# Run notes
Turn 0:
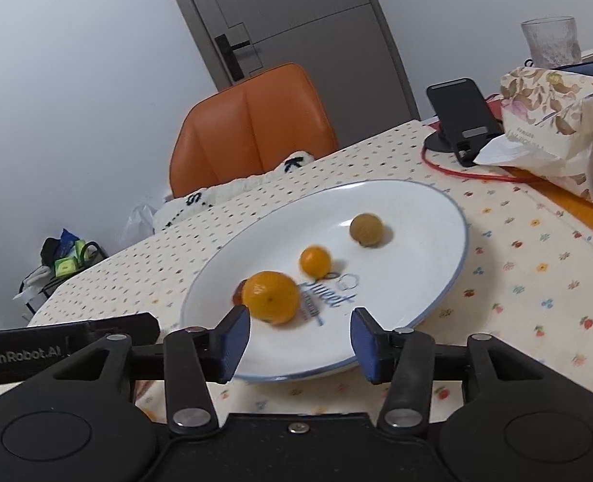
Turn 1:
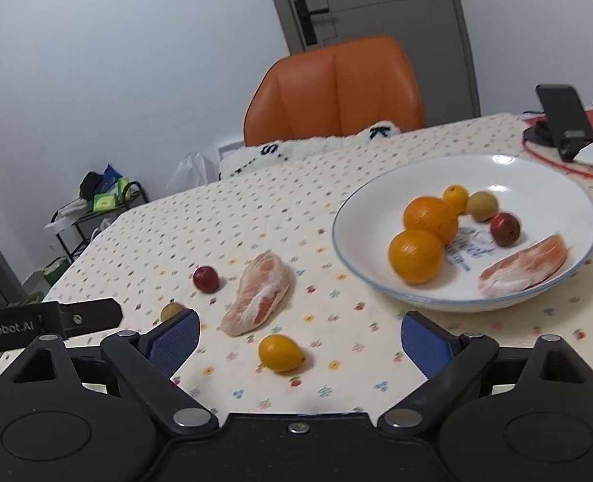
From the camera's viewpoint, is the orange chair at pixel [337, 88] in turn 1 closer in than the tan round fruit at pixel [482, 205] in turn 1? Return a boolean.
false
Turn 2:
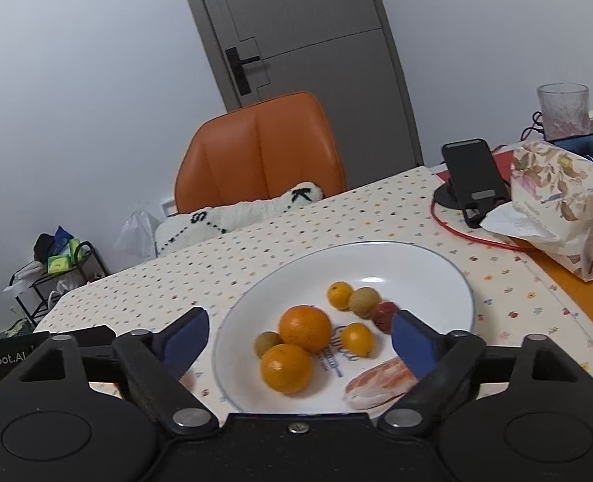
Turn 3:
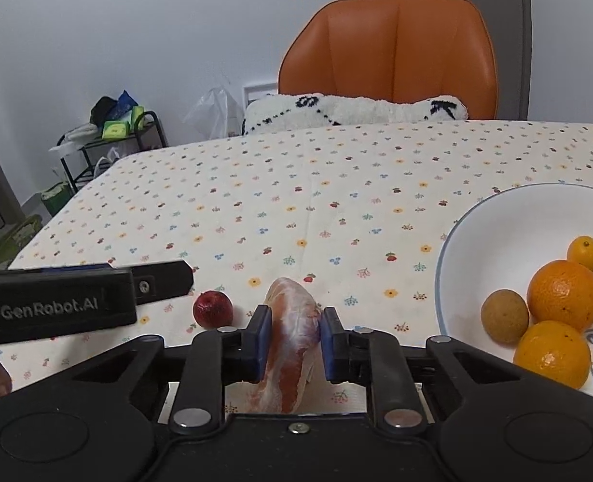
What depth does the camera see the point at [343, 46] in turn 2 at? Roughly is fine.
1.5 metres
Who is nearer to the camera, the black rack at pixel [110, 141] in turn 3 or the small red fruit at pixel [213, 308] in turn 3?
the small red fruit
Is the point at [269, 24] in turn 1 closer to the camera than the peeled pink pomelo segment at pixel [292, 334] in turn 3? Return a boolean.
false
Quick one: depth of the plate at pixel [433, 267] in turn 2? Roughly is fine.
0.3 metres
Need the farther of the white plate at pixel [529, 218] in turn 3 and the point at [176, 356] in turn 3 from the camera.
the white plate at pixel [529, 218] in turn 3
